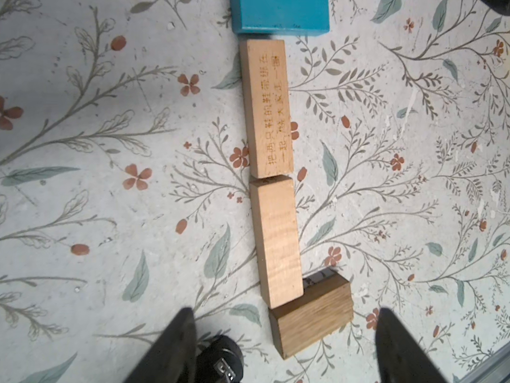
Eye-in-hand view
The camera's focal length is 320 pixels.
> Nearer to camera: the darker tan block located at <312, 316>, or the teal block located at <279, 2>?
the teal block
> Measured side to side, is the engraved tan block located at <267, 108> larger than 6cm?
no
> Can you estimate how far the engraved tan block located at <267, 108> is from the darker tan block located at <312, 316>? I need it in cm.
13.3cm
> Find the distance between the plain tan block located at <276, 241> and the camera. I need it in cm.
19.5cm
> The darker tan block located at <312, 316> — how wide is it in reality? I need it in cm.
3.3cm
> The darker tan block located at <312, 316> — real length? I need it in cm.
6.1cm
